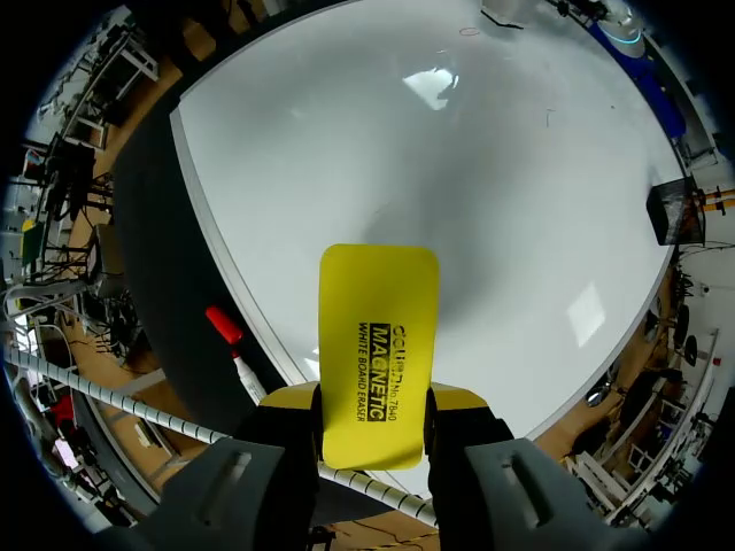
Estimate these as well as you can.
What's the flat yellow whiteboard eraser's width in m? Roughly is fine. The flat yellow whiteboard eraser is roughly 0.05m across.
Kindly provide the distance between the red-capped white marker pen at pixel (250, 381) and the flat yellow whiteboard eraser at pixel (378, 346). Answer in m. Roughly is fine. The actual distance between the red-capped white marker pen and the flat yellow whiteboard eraser is close to 0.15m.
Between the red-capped white marker pen and the flat yellow whiteboard eraser, which is further from where the shot was taken? Of the two, the flat yellow whiteboard eraser and the red-capped white marker pen, the farther is the red-capped white marker pen.
